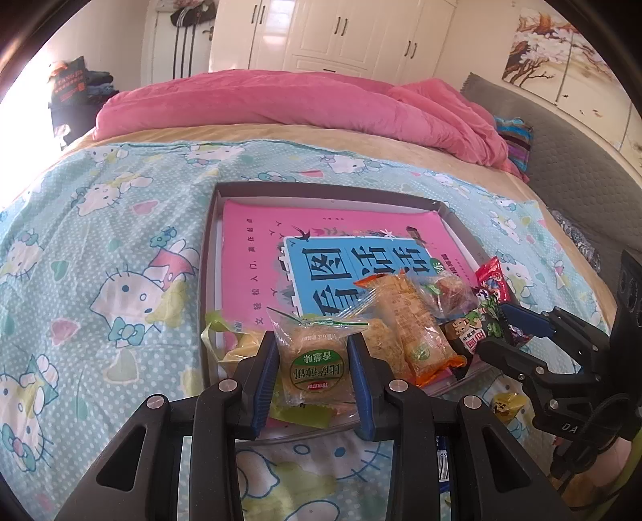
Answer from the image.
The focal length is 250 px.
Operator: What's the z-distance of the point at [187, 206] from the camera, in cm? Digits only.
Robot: 22.2
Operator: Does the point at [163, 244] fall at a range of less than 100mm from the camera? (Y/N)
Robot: N
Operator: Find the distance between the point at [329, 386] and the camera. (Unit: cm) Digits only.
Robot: 11.7
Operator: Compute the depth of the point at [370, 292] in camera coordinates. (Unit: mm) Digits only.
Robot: 180
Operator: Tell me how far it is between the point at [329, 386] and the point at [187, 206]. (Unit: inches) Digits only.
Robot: 8.4
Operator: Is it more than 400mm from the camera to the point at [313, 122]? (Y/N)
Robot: Y
